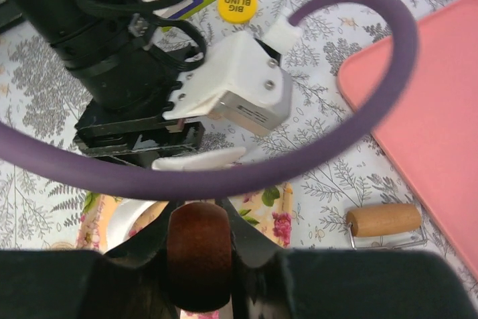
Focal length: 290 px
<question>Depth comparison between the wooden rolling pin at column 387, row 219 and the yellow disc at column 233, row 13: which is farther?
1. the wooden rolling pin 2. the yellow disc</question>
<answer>2</answer>
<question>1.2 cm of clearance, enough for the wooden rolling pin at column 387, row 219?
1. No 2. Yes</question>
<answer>1</answer>
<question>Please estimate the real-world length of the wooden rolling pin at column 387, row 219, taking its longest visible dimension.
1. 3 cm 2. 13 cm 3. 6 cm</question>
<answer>3</answer>
